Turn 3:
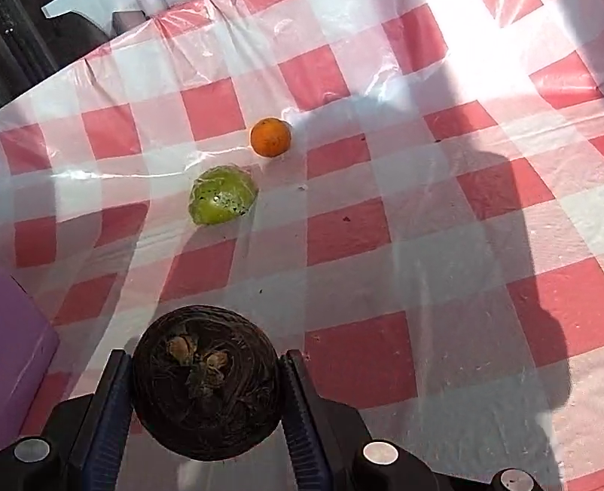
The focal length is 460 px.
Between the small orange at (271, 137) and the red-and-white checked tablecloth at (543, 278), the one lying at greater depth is the small orange.
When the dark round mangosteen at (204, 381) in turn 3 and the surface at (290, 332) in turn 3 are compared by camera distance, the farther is the surface at (290, 332) in turn 3.
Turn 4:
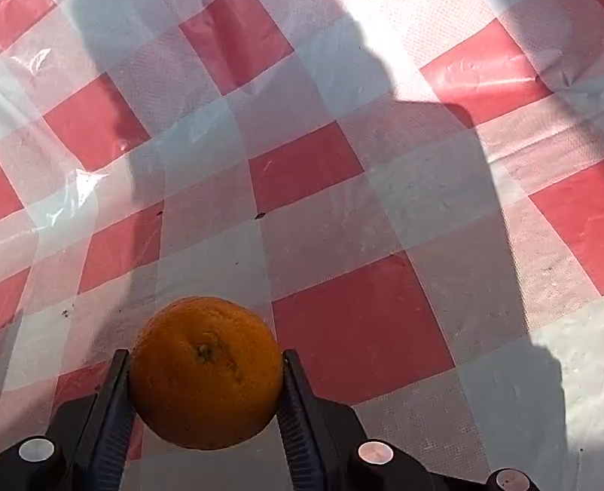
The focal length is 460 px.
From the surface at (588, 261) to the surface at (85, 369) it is 0.214 metres.
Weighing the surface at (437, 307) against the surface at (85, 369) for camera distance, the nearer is the surface at (437, 307).
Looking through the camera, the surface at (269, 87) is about 0.278 metres away.
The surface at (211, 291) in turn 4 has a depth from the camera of 0.201 metres.
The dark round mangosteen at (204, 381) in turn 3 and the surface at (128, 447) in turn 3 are 0.158 metres apart.
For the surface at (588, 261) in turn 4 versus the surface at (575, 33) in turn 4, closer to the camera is the surface at (588, 261) in turn 4.
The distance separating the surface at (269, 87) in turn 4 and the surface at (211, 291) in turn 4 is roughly 0.143 metres.
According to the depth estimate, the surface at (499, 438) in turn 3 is 0.169 metres from the camera.
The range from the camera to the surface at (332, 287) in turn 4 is 0.178 metres.
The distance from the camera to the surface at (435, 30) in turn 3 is 0.402 metres.
